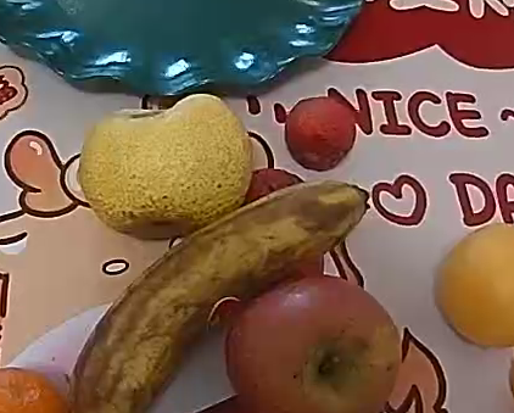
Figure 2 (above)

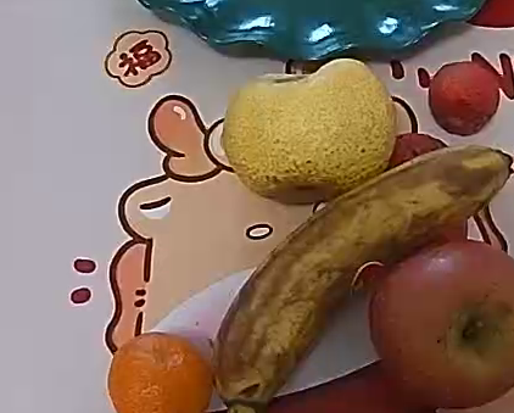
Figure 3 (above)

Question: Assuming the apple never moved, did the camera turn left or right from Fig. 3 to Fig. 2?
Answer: right

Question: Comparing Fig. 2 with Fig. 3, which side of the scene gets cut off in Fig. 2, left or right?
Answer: left

